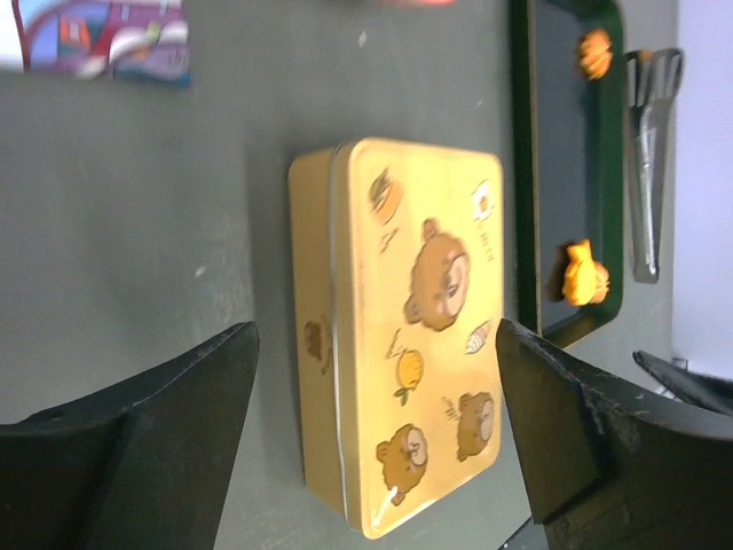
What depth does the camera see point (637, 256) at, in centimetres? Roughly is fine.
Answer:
around 55cm
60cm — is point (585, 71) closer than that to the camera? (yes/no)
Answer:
yes
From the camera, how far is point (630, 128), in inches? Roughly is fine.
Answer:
around 18in
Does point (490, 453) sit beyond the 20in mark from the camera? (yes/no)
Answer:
no
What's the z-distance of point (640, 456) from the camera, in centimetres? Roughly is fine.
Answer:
around 7cm
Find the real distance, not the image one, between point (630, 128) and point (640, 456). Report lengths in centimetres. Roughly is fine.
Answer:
around 50cm
